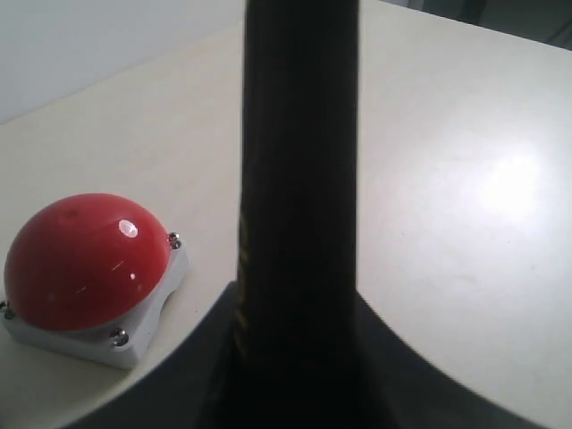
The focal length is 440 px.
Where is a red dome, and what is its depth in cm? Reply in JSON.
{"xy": [85, 258], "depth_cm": 22.5}
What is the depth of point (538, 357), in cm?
27.8
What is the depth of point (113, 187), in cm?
37.1
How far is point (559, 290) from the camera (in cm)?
31.9
